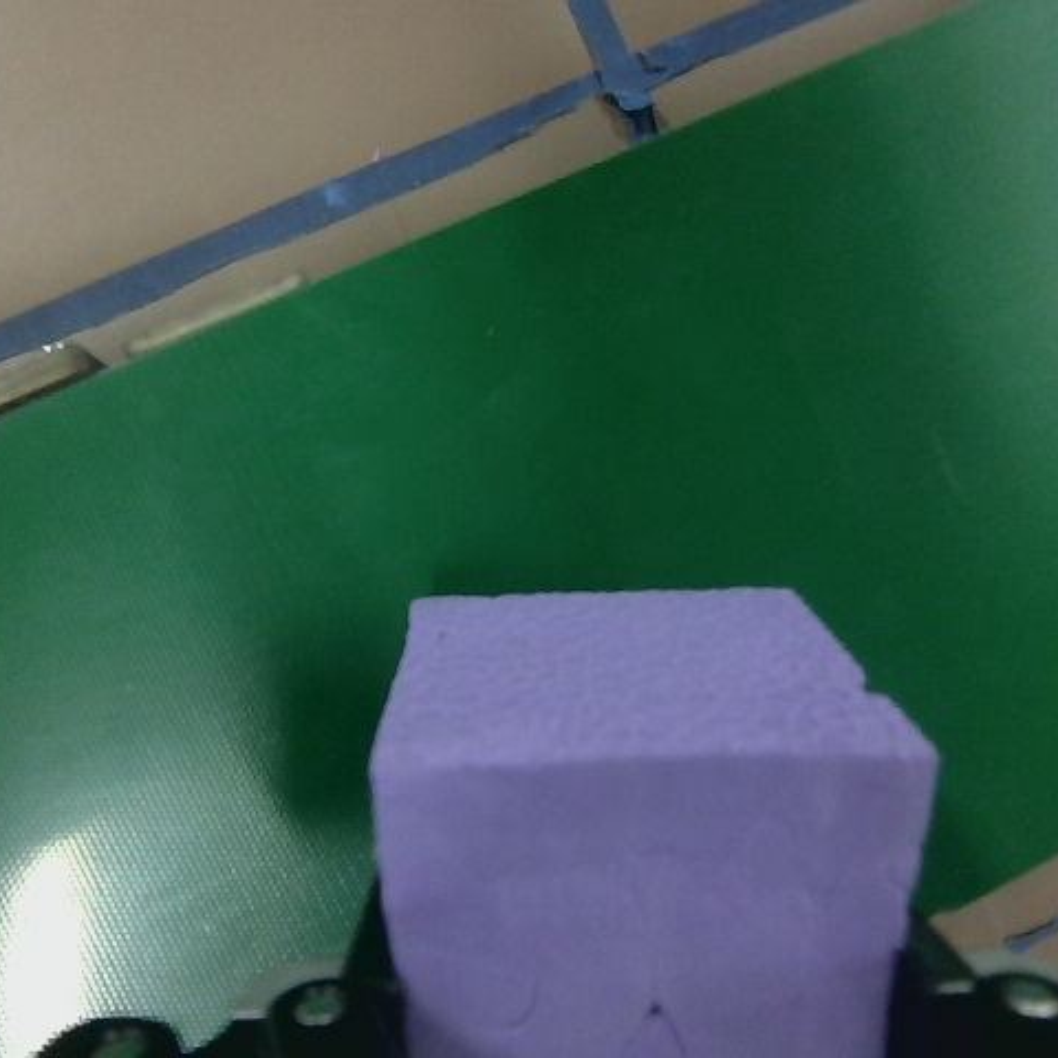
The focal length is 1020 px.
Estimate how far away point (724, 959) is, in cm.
13.1
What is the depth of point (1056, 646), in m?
0.20
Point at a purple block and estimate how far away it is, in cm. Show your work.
Position in the image: (651, 799)
Opposite edges: (378, 823), (926, 823)
Span in pixels = 926 - 378 = 548 px
Actual span: about 6.8 cm
Distance from the camera = focal length * actual span / span in pixels = 1020 * 6.8 / 548 = 12.7 cm
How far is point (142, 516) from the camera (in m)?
0.18
